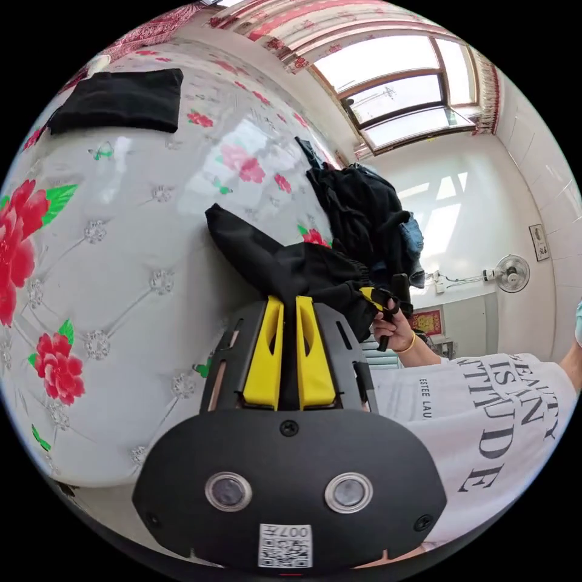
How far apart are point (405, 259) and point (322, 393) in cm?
96.6

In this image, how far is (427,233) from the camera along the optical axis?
178.8 cm

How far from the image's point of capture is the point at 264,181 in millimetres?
452

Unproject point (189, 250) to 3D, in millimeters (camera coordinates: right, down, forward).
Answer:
(-174, -77, 250)

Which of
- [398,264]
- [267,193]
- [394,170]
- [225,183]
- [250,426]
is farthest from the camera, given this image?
[394,170]

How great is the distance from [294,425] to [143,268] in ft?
0.877

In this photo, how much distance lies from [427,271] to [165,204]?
2629 mm

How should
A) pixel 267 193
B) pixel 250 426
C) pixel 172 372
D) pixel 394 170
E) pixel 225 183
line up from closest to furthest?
pixel 250 426 → pixel 172 372 → pixel 225 183 → pixel 267 193 → pixel 394 170

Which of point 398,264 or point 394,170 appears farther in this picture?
point 394,170

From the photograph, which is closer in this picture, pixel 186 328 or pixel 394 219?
pixel 186 328

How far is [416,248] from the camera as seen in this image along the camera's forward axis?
741 mm

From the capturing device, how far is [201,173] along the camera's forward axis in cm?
28.2

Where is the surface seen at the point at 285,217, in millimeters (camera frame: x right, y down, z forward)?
(-24, -244, 497)

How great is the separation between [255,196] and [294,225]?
0.163 metres

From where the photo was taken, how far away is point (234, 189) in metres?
0.355

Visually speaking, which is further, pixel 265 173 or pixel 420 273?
pixel 420 273

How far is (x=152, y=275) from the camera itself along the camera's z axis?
0.643 ft

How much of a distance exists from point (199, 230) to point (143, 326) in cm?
18.9

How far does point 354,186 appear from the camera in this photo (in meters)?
0.769

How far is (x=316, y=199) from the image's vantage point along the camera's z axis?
2.433 feet

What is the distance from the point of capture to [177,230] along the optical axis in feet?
0.773

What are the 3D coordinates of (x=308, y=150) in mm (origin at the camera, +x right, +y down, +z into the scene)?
(102, -939, 855)

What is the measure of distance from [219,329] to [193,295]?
70mm
